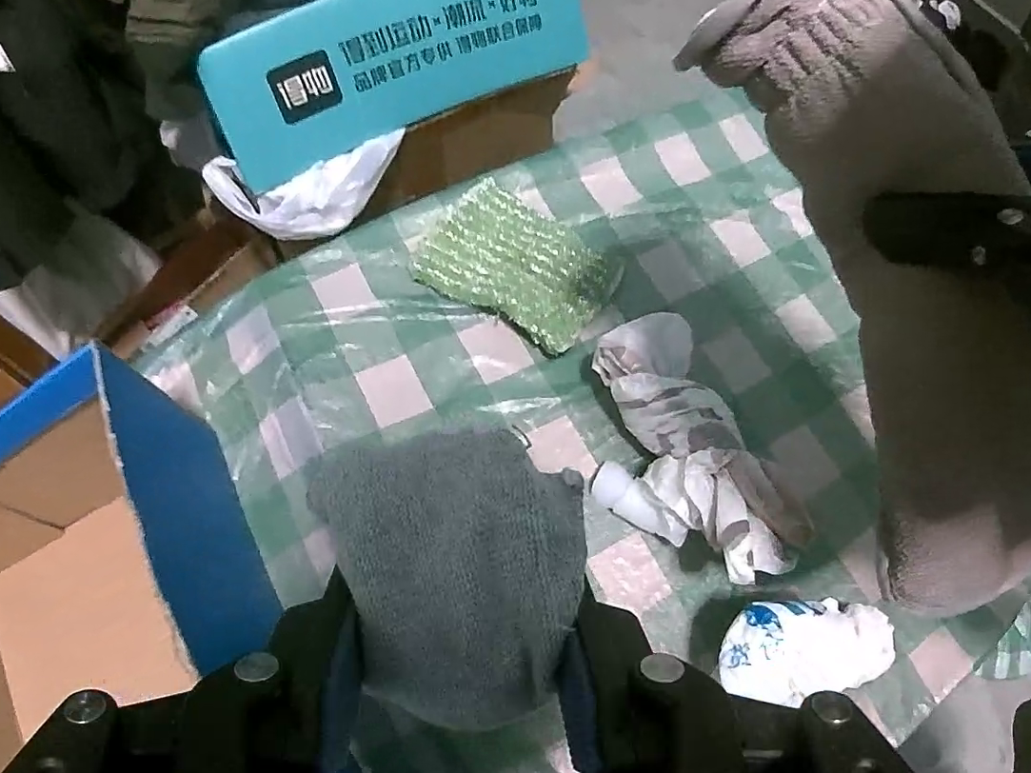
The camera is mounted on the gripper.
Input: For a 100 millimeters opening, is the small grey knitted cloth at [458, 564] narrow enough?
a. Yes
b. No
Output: a. Yes
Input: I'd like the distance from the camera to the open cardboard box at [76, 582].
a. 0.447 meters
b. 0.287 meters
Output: b. 0.287 meters
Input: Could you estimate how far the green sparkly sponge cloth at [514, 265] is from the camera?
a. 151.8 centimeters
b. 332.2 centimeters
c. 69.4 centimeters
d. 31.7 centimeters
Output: d. 31.7 centimeters
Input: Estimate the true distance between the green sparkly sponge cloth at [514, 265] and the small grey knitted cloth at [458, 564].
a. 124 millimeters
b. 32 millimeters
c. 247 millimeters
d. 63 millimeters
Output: c. 247 millimeters
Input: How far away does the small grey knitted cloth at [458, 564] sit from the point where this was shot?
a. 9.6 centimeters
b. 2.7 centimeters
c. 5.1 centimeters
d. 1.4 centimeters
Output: a. 9.6 centimeters
